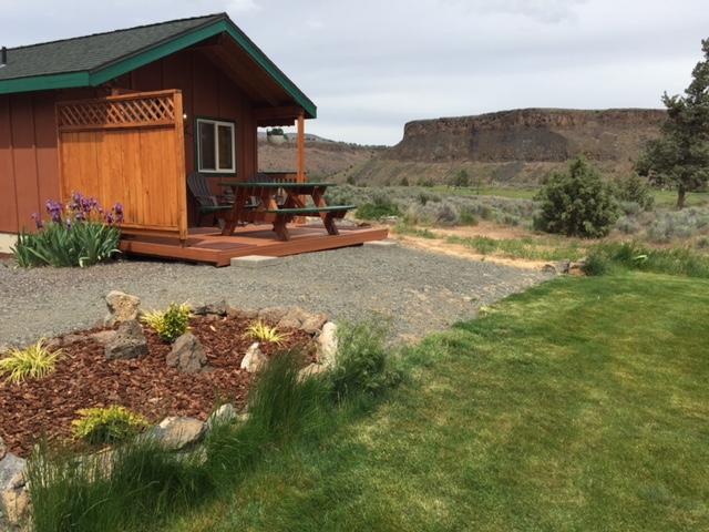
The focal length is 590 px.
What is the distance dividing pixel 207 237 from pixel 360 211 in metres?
9.68

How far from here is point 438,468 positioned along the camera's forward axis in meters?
2.94

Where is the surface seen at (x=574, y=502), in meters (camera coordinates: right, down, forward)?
(1.00, 1.08, 2.70)

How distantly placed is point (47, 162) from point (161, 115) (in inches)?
114

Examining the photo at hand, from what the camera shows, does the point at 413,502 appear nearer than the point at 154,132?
Yes

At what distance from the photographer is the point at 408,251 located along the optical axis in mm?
9953

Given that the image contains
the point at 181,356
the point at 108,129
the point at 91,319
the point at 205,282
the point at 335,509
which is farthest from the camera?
the point at 108,129

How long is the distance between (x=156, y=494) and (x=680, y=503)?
2.34 metres

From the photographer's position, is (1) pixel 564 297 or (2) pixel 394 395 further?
(1) pixel 564 297

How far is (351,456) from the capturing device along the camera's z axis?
300 cm

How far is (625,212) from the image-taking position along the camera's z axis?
20.9 metres

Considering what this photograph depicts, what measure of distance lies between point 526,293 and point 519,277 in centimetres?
111

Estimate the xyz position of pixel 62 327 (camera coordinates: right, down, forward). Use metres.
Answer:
(-2.19, 0.46, 4.46)

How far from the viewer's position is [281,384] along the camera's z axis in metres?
3.12

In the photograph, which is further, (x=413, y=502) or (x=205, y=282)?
(x=205, y=282)

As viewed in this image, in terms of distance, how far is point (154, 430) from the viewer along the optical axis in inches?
104

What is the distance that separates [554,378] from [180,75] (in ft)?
27.1

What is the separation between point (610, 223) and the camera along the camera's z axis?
51.1 feet

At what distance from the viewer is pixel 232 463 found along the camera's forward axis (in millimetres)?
2732

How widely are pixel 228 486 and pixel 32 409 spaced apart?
1099 mm

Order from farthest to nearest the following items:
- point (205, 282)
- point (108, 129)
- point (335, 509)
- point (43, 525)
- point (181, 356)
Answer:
point (108, 129), point (205, 282), point (181, 356), point (335, 509), point (43, 525)

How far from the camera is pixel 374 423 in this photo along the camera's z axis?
11.1ft

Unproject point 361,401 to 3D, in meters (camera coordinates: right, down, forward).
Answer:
(0.04, 0.81, 3.55)
